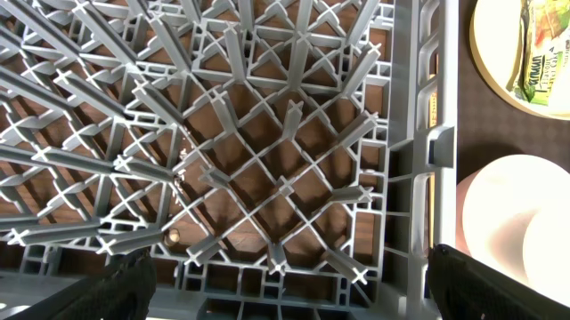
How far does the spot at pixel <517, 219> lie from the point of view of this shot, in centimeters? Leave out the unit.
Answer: 21.8
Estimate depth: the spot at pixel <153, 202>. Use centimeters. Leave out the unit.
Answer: 26.7
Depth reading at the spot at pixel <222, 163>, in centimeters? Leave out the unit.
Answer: 27.6
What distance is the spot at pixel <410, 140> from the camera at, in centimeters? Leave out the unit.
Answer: 24.0
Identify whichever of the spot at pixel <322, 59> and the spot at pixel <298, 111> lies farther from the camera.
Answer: spot at pixel <322, 59>
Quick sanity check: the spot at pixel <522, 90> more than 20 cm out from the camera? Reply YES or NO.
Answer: YES.
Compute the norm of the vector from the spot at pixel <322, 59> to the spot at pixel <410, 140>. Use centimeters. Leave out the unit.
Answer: 11.3
